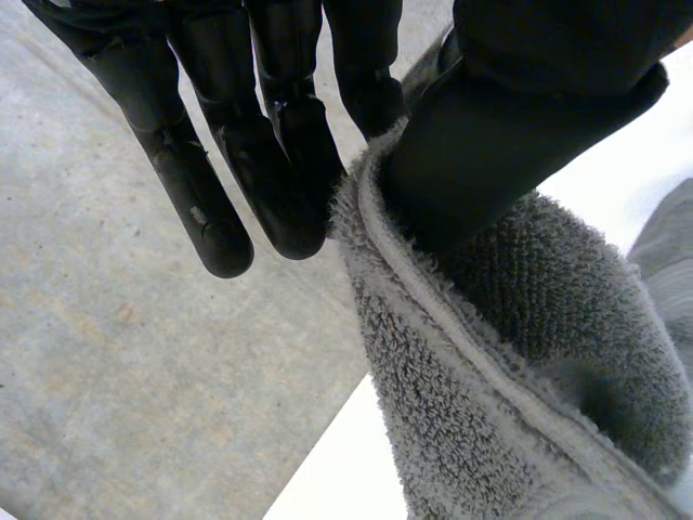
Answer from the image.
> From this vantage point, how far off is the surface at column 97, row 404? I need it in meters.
0.693 m.
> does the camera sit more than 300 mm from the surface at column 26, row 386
Yes.
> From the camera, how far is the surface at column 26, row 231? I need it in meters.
0.699 m.
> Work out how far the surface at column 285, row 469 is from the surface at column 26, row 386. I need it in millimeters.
445 mm.
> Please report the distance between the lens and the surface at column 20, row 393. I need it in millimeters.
665 mm.
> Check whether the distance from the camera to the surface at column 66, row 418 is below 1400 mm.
Yes.
